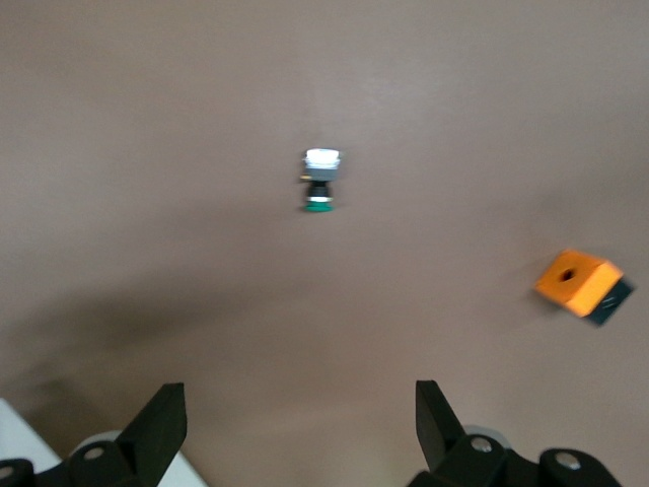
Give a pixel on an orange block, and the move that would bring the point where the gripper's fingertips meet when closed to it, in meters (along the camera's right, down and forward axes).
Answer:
(580, 284), offset (0.346, -0.008, 0.351)

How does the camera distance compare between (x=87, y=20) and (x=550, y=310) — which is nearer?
(x=87, y=20)

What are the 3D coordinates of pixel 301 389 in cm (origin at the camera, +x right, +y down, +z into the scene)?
(-3.7, 21.4, 58.1)

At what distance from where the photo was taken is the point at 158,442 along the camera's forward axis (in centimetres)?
12.7

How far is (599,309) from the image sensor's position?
1.698 feet

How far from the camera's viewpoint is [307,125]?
1.642 ft

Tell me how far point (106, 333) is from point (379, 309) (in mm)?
379

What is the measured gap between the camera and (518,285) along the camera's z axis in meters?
0.583

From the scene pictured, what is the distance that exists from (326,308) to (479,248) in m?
0.236

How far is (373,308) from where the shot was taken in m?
0.566

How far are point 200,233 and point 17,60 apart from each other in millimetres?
283

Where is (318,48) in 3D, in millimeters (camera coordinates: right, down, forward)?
(-10, -243, 481)

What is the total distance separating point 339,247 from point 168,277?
23.3cm

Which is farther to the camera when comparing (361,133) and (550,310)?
(550,310)

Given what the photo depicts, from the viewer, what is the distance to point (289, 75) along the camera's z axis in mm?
485

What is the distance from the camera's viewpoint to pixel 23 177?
1.566ft

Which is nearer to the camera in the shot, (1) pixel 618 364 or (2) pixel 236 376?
(2) pixel 236 376

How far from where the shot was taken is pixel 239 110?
48.8cm
